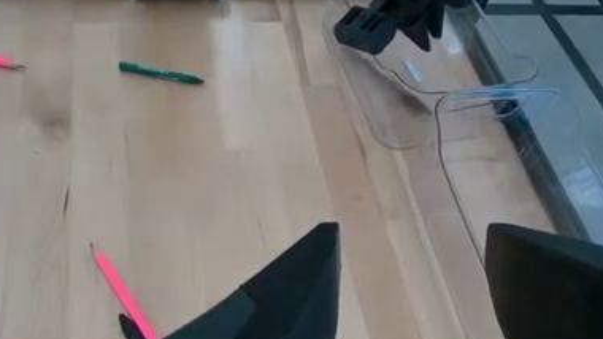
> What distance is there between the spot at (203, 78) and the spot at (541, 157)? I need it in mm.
Close to 398mm.
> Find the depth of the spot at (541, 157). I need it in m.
0.577m.
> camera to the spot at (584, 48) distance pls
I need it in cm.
The spot at (584, 48) sits about 214.6cm away.
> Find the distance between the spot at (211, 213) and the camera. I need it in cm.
49.6cm.
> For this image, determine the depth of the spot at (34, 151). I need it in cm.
50.7cm from the camera.
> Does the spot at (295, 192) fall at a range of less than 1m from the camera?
yes
